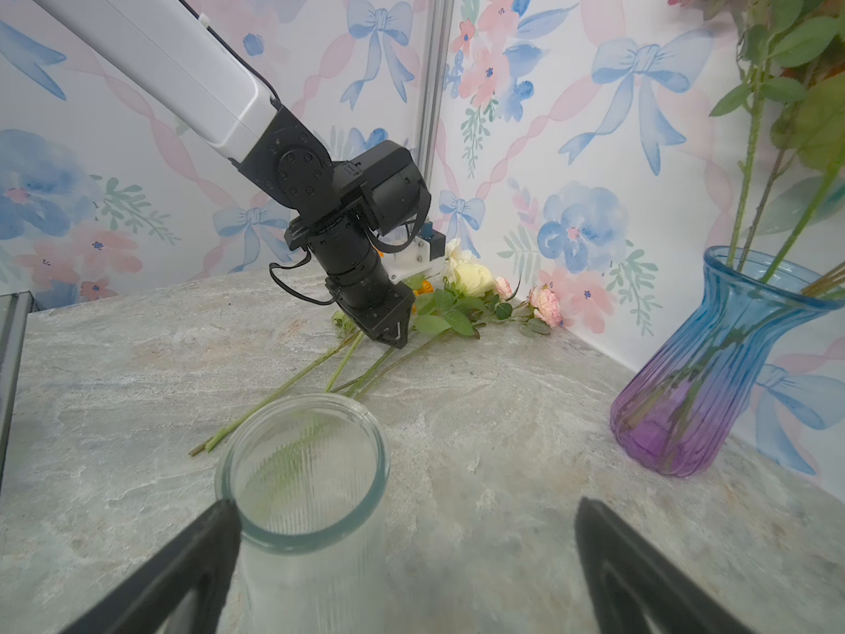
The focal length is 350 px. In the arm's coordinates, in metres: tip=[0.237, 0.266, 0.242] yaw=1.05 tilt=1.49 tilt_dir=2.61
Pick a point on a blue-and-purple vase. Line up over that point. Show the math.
Blue-and-purple vase: pixel (697, 405)
Where the gripper would land: below the image
Gap right in the image ≈ 0.321 m
Gap up in the image ≈ 0.208 m
Image right, in the arm's axes = (cos(yaw), sin(yaw)) = (cos(1.05), sin(1.05)) = (0.498, 0.867)
Image up, in the arm's axes = (-sin(yaw), cos(yaw)) = (-0.867, 0.498)
Move = gap right · image right + gap up · image up = 0.321 · (0.498, 0.867) + 0.208 · (-0.867, 0.498) = (-0.020, 0.382) m
New position = tip + move = (0.237, 0.266) + (-0.020, 0.382) = (0.217, 0.648) m
Length of the move = √((-0.020)² + 0.382²) = 0.383 m
Lined up before the move (within 0.02 m)? 0.383 ≥ 0.02, so no
